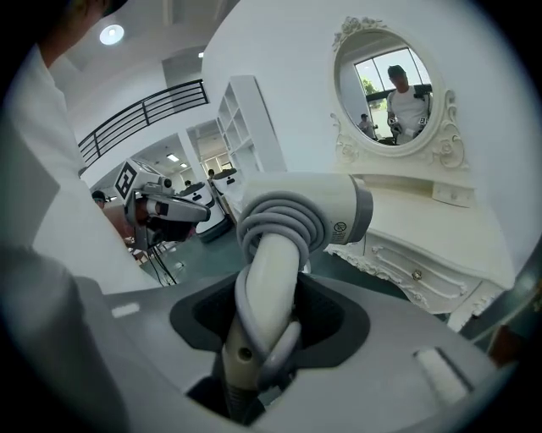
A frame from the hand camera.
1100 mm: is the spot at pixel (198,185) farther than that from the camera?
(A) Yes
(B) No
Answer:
A
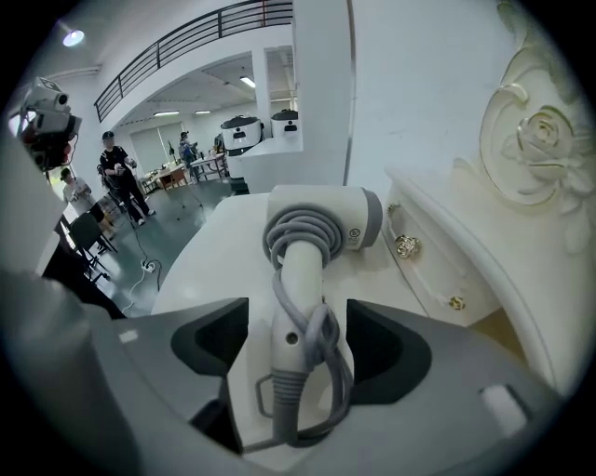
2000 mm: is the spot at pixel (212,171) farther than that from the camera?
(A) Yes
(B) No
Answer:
A
